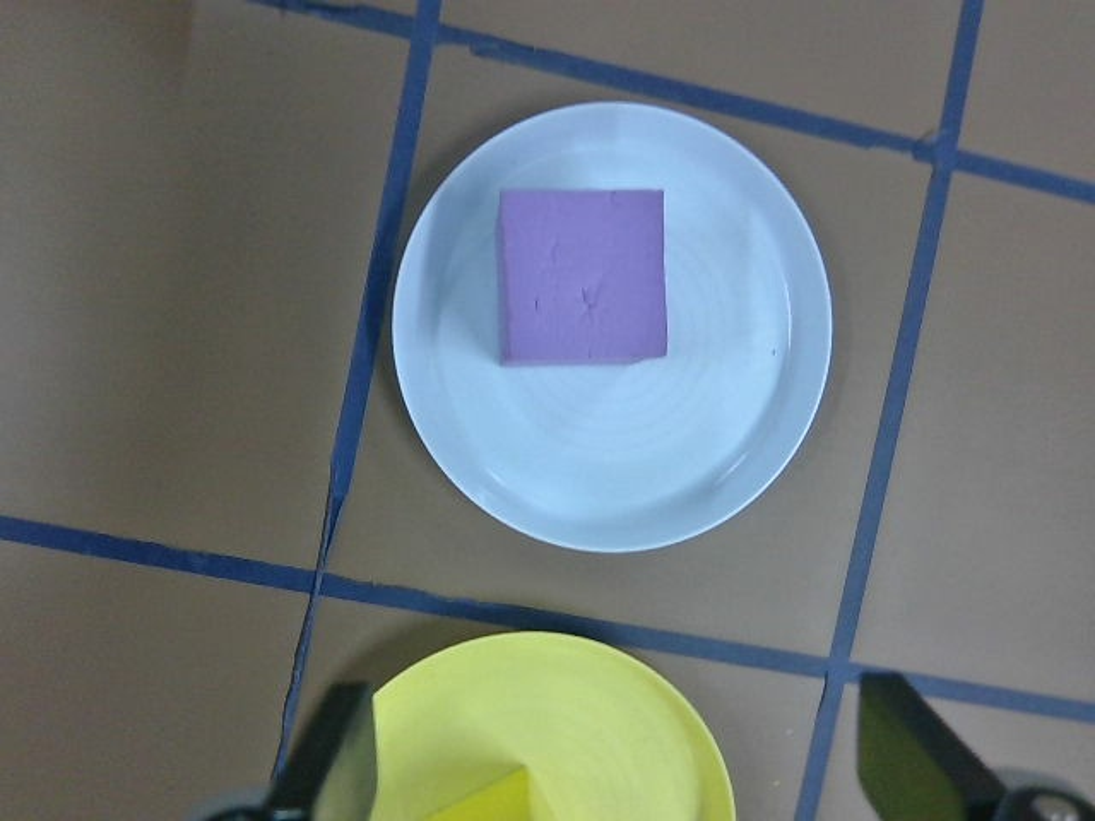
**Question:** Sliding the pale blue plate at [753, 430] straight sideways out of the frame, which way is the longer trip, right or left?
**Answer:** left

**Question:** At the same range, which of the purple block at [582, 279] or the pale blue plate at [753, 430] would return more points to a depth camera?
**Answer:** the pale blue plate

